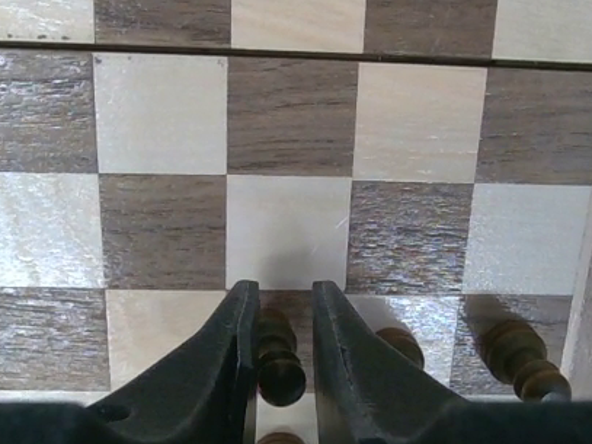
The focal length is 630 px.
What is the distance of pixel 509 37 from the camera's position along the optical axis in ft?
0.49

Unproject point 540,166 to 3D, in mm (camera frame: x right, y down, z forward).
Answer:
(61, -14, 157)

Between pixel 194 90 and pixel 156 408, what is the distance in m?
0.09

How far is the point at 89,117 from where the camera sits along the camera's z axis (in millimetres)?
148

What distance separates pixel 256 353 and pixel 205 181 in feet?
0.15

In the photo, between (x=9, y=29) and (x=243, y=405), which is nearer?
(x=243, y=405)

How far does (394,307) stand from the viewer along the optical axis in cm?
16.6

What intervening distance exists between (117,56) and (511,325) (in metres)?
0.12

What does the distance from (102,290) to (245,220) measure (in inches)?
1.60

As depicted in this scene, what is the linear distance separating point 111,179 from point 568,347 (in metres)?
0.13

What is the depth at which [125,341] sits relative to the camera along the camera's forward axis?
0.537 ft

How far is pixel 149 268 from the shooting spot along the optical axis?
0.16 m

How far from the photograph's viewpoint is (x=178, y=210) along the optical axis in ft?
0.51

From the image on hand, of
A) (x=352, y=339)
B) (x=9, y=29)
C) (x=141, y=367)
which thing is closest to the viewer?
(x=352, y=339)

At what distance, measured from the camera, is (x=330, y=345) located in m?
0.10

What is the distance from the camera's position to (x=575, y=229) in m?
0.16

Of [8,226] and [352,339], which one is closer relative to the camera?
[352,339]

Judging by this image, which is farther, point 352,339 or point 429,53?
point 429,53

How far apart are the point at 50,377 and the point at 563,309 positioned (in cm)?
13.8

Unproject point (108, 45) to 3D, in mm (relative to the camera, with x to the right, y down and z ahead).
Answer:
(-43, -40, 144)

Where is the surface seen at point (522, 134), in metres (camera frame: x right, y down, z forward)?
(0.056, -0.021, 0.155)

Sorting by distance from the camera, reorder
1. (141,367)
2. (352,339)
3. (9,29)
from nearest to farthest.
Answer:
1. (352,339)
2. (9,29)
3. (141,367)

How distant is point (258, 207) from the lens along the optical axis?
0.512 ft
